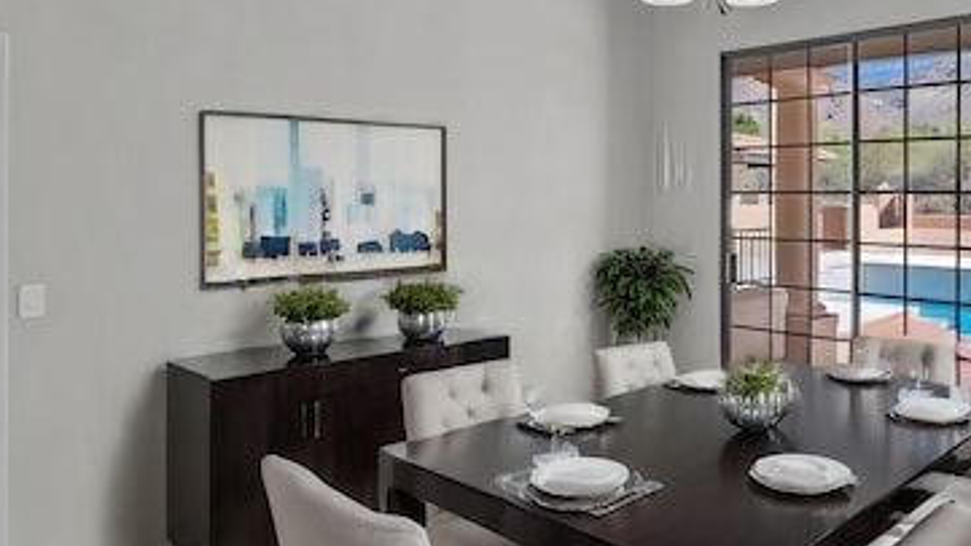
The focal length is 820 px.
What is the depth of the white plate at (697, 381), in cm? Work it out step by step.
Endpoints: (670, 381), (725, 381)
Actual size: about 21.1 cm
Apparent size = 725 - 670 = 55 px
Depth = focal length * actual size / apparent size = 820 * 21.1 / 55 = 314.6 cm
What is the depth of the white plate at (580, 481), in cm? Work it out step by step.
Endpoints: (529, 477), (630, 477)
Actual size: about 24.8 cm
Apparent size = 630 - 529 = 101 px
Depth = focal length * actual size / apparent size = 820 * 24.8 / 101 = 201.3 cm
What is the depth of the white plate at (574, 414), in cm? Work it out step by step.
Endpoints: (529, 418), (611, 414)
Actual size: about 25.6 cm
Apparent size = sqrt((611 - 529)^2 + (418 - 414)^2) = 82 px
Depth = focal length * actual size / apparent size = 820 * 25.6 / 82 = 256.0 cm
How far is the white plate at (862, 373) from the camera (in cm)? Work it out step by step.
Endpoints: (826, 373), (890, 377)
Actual size: about 24.9 cm
Apparent size = sqrt((890 - 826)^2 + (377 - 373)^2) = 64 px
Depth = focal length * actual size / apparent size = 820 * 24.9 / 64 = 319.0 cm
